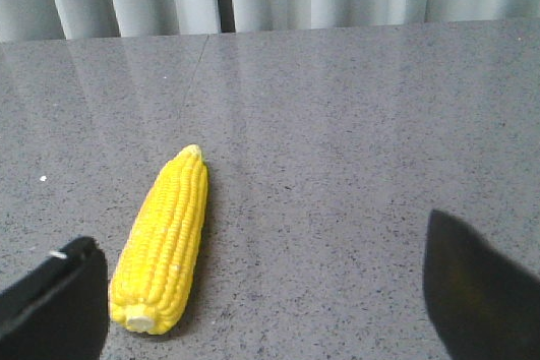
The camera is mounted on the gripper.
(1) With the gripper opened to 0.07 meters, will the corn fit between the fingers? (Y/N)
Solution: Y.
